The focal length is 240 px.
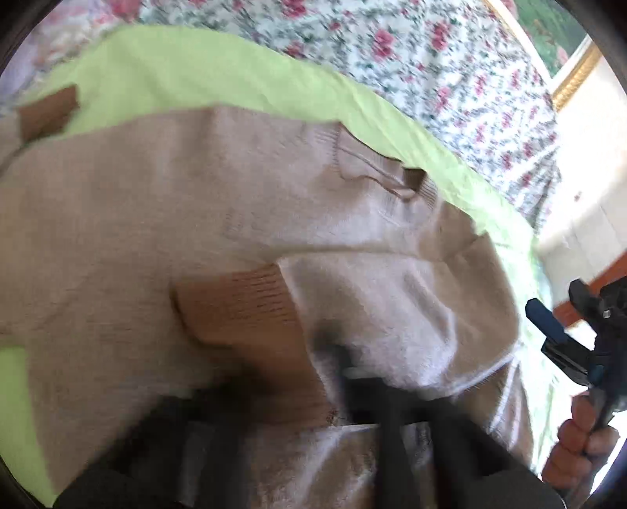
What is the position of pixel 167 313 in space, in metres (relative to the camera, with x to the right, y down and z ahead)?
(-0.075, 0.027, 0.110)

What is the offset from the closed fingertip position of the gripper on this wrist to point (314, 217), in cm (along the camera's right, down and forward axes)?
(0.3, -6.8, 4.5)

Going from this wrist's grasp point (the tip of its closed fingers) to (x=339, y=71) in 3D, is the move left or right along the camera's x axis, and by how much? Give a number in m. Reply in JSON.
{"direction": "right", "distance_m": 0.043}

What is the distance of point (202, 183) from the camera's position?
0.140 metres

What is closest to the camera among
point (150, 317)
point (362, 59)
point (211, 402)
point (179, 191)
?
point (211, 402)

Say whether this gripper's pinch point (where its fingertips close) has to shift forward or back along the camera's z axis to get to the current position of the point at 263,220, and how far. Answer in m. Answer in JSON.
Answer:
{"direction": "forward", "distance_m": 0.025}

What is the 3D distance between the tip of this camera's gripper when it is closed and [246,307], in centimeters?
3.8

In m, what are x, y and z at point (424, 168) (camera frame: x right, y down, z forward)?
(0.170, -0.141, 0.313)

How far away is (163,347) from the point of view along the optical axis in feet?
0.336

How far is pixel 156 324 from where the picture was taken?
0.105 m

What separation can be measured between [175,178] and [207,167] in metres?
0.024

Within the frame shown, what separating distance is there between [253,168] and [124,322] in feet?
0.432

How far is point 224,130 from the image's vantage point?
156 mm

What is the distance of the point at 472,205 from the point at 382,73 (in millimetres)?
279

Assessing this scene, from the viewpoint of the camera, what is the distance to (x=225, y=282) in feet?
0.382

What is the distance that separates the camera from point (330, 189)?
197mm

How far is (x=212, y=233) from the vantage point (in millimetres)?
136

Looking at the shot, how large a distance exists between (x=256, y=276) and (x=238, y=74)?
9.66 inches

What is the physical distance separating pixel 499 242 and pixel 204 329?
1.790ft

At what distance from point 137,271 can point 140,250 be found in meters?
0.012

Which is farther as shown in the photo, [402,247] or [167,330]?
[402,247]

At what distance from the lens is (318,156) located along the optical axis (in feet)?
0.671

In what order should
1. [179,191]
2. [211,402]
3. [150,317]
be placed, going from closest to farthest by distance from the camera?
[211,402] < [150,317] < [179,191]

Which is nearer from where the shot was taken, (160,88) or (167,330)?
(167,330)

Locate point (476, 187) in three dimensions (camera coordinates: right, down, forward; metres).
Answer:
(0.342, -0.156, 0.398)

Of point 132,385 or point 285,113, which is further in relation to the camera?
point 285,113

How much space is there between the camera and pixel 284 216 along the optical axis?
0.539ft
